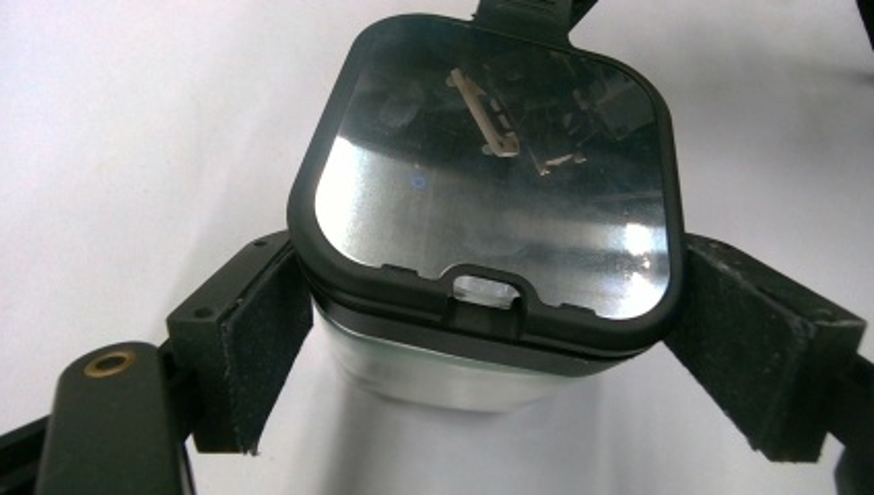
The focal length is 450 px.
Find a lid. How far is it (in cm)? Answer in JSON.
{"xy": [487, 182], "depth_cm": 9.4}
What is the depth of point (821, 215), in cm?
20.7
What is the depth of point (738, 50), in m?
0.254
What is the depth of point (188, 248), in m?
0.165
